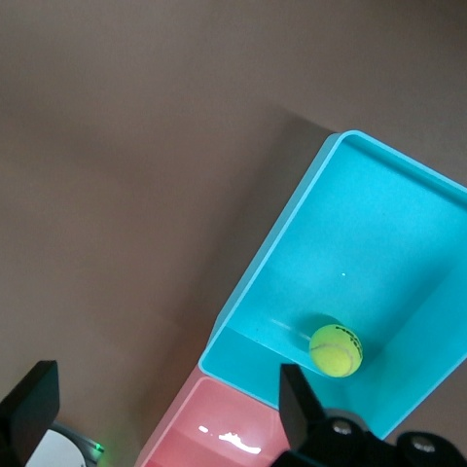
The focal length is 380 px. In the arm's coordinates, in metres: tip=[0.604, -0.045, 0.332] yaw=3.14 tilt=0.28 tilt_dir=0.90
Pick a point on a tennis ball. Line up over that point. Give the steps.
Tennis ball: pixel (336, 352)
Spot straight below the gripper: (231, 197)
Gap right in the image ≈ 0.136 m
Gap up in the image ≈ -0.183 m
Image right, in the arm's axes = (cos(yaw), sin(yaw)) = (cos(3.14), sin(3.14)) = (-1.000, 0.002)
Image up, in the arm's axes = (-sin(yaw), cos(yaw)) = (-0.002, -1.000)
Move = gap right · image right + gap up · image up = 0.136 · (-1.000, 0.002) + (-0.183) · (-0.002, -1.000) = (-0.136, 0.183) m
New position = tip + move = (0.604, -0.045) + (-0.136, 0.183) = (0.468, 0.138) m
Distance to move = √((-0.136)² + 0.183²) = 0.228 m
Lined up before moving (within 0.02 m)? 0.228 ≥ 0.02, so no
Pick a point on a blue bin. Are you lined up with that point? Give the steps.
Blue bin: pixel (381, 248)
Spot straight below the gripper: (231, 197)
Gap right in the image ≈ 0.187 m
Gap up in the image ≈ -0.061 m
Image right, in the arm's axes = (cos(yaw), sin(yaw)) = (cos(3.14), sin(3.14)) = (-1.000, 0.002)
Image up, in the arm's axes = (-sin(yaw), cos(yaw)) = (-0.002, -1.000)
Move = gap right · image right + gap up · image up = 0.187 · (-1.000, 0.002) + (-0.061) · (-0.002, -1.000) = (-0.187, 0.061) m
New position = tip + move = (0.604, -0.045) + (-0.187, 0.061) = (0.417, 0.016) m
Distance to move = √((-0.187)² + 0.061²) = 0.197 m
Lined up (within 0.02 m)? 0.197 ≥ 0.02, so no
